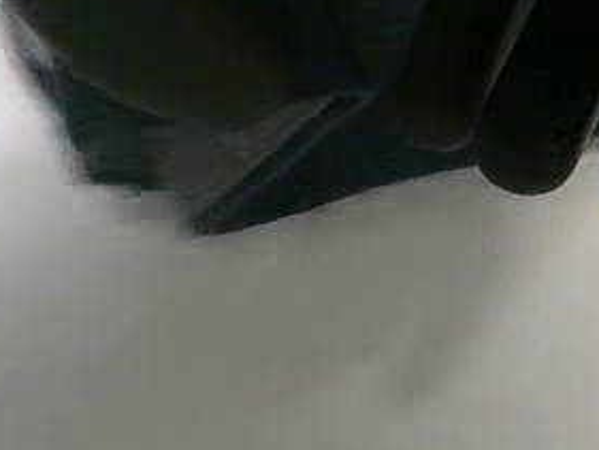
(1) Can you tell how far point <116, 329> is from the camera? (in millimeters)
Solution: 252
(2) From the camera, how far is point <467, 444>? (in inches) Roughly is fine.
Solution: 10
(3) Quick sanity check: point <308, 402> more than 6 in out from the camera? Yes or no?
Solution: Yes.
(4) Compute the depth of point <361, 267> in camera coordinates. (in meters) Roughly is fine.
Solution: 0.27
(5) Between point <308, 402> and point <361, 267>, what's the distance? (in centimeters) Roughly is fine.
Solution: 4
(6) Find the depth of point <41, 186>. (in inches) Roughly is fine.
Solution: 10
